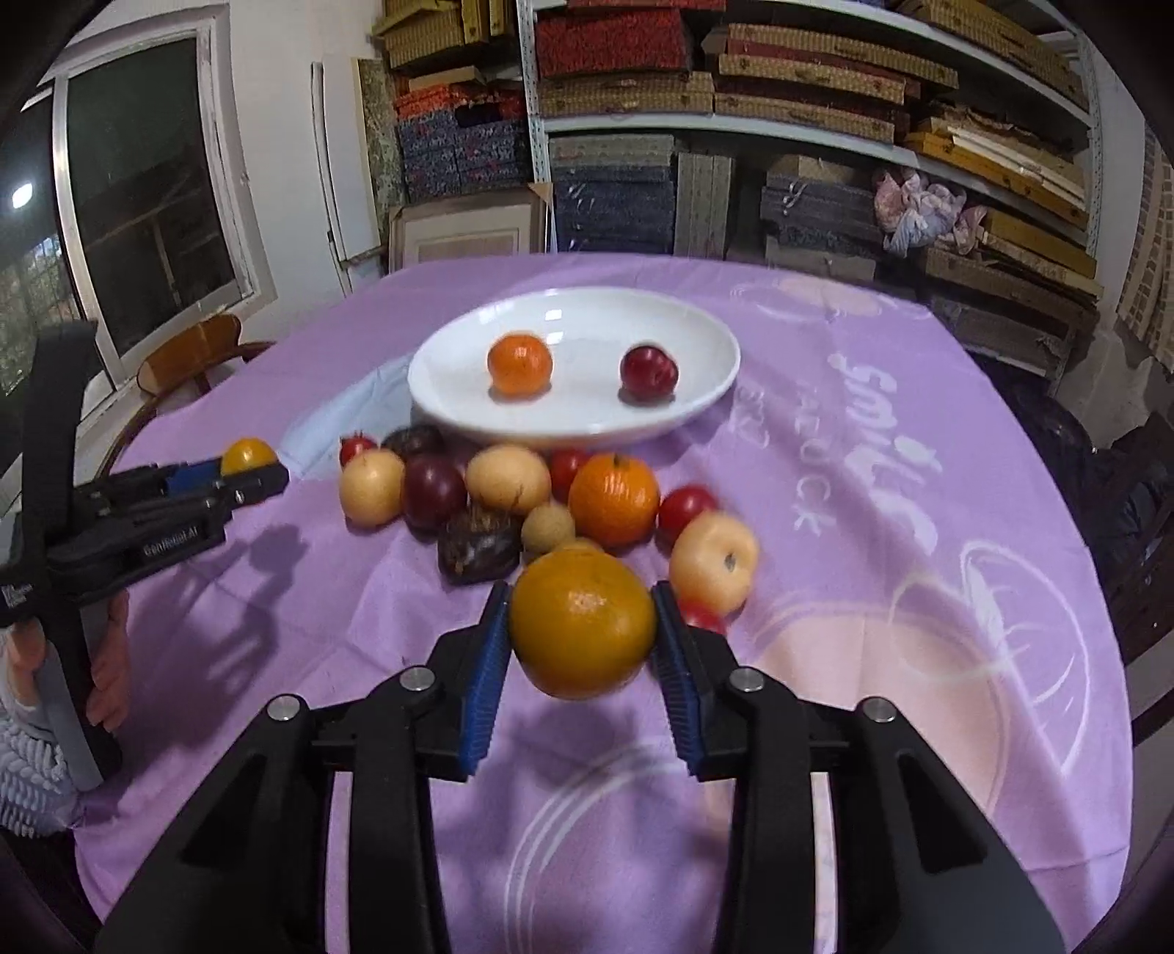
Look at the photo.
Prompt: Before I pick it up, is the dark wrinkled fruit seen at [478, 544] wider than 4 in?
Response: no

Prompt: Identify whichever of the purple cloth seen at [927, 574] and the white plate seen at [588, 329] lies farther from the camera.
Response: the white plate

